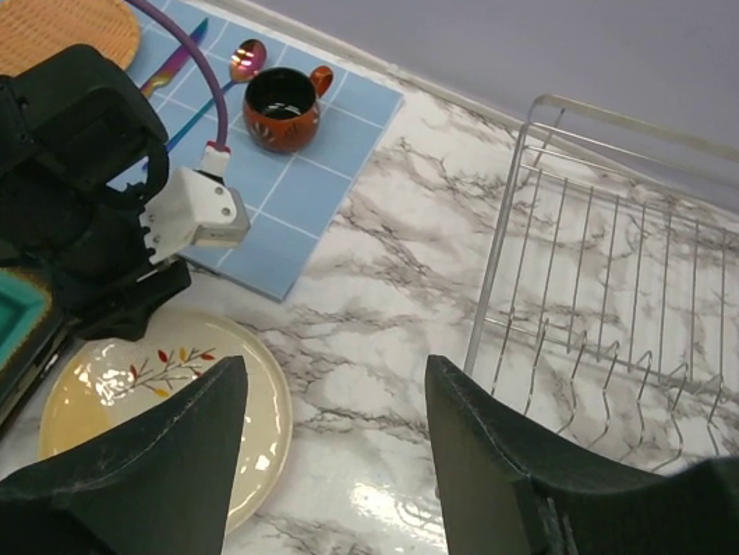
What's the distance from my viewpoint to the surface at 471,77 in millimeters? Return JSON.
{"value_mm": 657}
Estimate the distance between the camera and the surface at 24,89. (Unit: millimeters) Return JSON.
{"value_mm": 294}
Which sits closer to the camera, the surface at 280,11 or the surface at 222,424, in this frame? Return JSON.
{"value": "surface at 222,424"}
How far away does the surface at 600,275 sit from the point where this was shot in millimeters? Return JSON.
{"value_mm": 586}
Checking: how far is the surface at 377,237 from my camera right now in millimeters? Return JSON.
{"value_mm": 576}
